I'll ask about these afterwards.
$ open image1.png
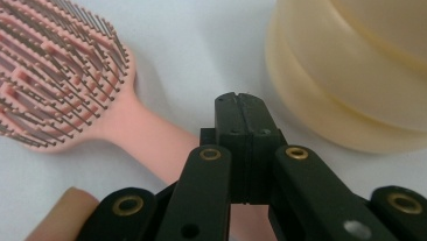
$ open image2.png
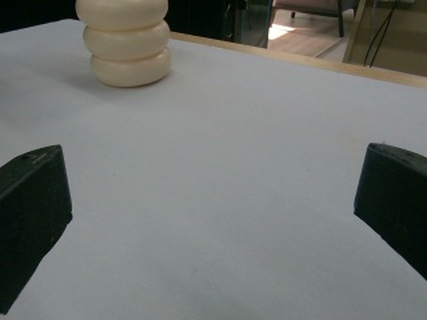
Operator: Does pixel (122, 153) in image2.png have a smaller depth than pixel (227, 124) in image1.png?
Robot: No.
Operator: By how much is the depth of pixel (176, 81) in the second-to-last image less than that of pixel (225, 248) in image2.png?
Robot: 27 mm.
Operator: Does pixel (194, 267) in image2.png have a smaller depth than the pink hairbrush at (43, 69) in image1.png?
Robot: No.
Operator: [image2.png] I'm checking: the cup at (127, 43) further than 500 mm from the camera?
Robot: No.
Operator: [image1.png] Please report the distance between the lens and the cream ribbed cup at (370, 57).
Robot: 70 mm.
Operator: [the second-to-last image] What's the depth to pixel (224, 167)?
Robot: 68 mm.
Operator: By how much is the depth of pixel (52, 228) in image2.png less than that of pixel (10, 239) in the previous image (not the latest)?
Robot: 41 mm.
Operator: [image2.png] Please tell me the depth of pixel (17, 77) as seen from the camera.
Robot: 367 mm.
